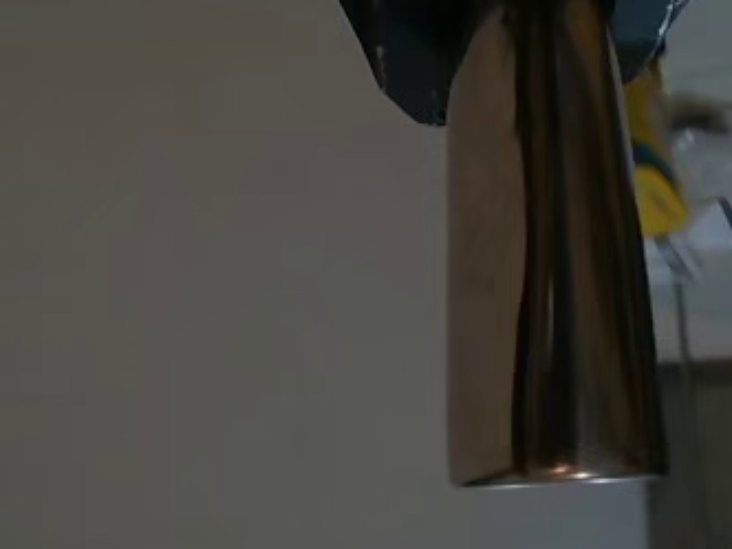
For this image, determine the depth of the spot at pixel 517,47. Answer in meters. 0.067 m.
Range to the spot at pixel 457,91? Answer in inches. 2.8 in.
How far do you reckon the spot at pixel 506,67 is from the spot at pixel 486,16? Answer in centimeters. 0.5 cm.
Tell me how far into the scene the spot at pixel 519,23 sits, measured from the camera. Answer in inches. 2.7 in.
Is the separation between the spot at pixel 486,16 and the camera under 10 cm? Yes.
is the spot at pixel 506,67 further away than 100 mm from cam No.
